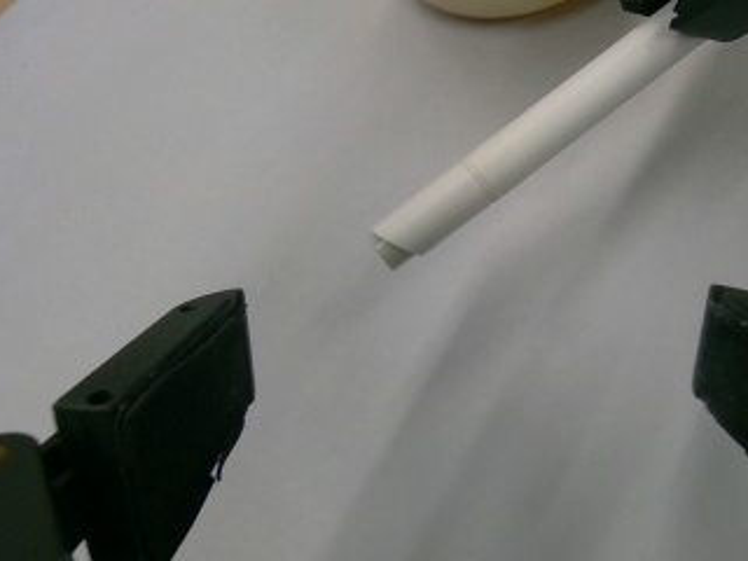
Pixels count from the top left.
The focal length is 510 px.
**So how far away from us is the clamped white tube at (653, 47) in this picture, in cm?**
11 centimeters

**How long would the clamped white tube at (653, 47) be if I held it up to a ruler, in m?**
0.08 meters

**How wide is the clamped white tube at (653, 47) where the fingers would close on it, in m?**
0.01 meters

